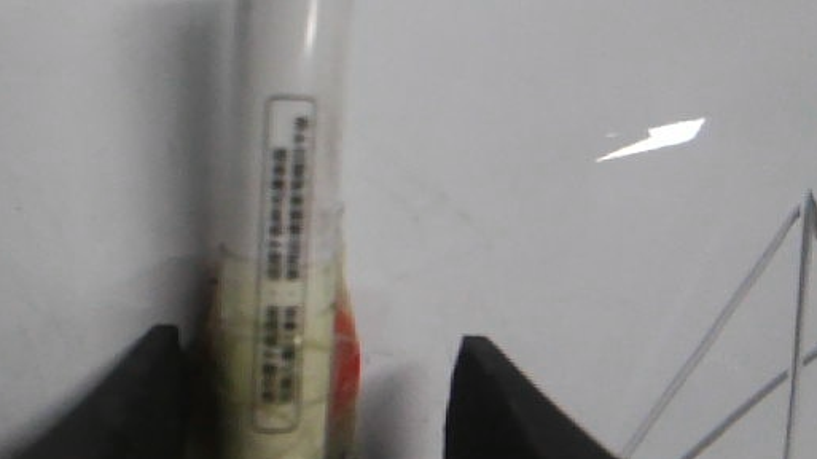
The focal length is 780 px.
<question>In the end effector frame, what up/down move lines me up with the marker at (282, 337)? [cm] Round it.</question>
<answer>up: 2</answer>
